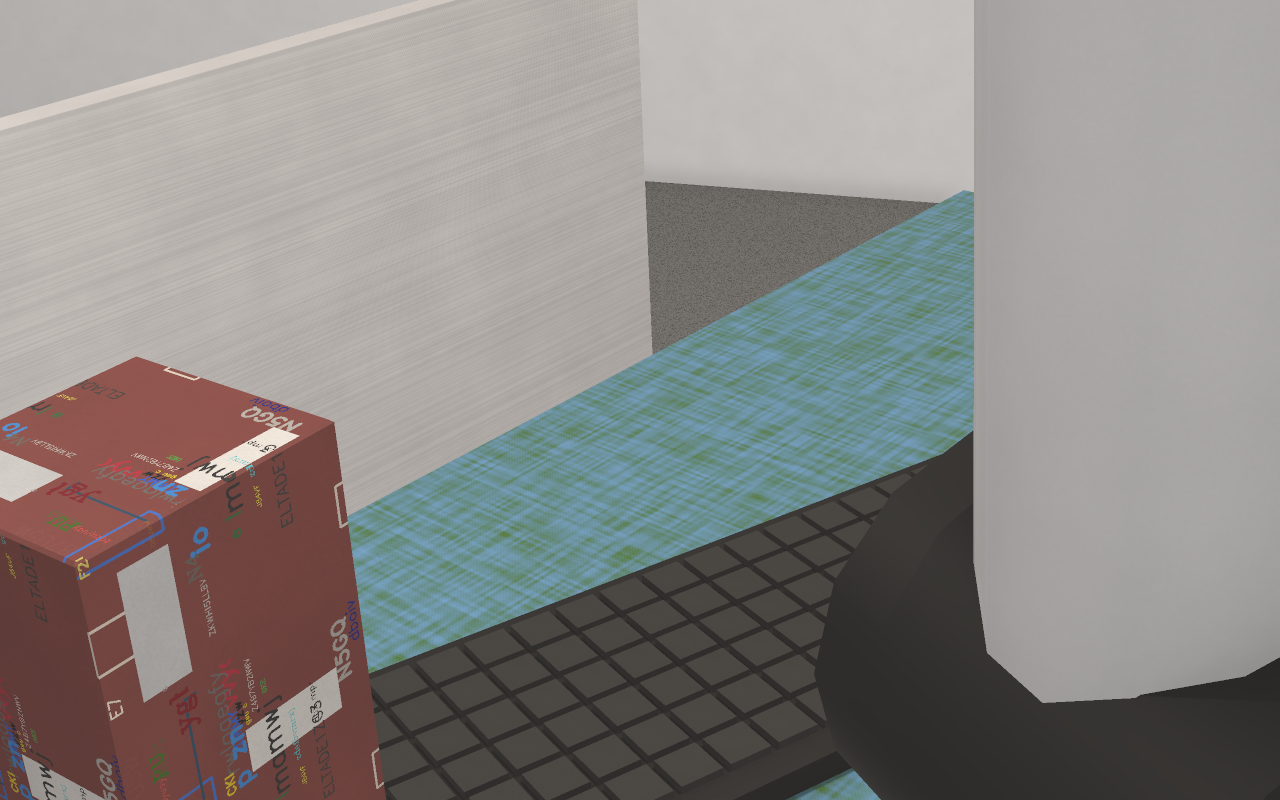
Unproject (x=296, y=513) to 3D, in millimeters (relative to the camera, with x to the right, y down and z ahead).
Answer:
(-78, 26, 388)

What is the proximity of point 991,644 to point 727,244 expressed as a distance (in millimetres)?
2311

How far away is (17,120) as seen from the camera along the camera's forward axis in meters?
0.88

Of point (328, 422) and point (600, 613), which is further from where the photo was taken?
point (600, 613)

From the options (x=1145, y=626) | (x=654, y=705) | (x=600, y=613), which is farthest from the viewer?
(x=600, y=613)

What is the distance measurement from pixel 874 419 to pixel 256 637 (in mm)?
452

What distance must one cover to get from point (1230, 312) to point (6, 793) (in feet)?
0.96

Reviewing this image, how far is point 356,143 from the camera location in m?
1.04

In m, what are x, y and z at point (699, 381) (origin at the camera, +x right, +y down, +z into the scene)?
(0.029, -0.009, 0.835)

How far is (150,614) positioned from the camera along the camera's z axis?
35.9 cm

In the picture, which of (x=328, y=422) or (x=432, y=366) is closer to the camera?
(x=328, y=422)

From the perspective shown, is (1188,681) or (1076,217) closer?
(1076,217)

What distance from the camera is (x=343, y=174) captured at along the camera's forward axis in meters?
1.04

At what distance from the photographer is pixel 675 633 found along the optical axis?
61.4 centimetres

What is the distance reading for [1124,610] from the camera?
0.30 meters

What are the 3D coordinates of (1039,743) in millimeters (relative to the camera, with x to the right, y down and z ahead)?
(73, 63, 316)

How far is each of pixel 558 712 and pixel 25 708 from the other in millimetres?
231

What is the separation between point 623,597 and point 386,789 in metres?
0.13

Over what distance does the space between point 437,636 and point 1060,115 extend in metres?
0.43

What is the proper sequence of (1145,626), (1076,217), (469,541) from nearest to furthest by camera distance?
(1076,217), (1145,626), (469,541)

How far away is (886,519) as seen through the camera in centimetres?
36.9

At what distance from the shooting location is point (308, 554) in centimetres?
39.4

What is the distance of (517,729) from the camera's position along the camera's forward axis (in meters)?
0.57
